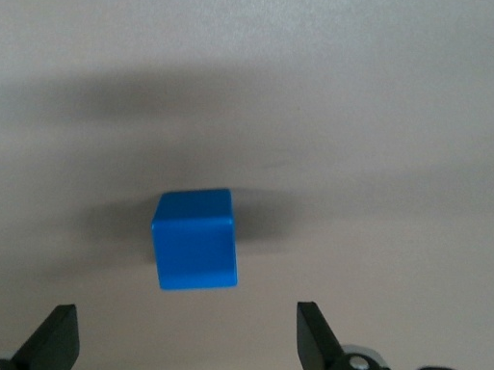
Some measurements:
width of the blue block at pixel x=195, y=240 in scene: 4.9 centimeters
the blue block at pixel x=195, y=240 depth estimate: 22.2 centimeters
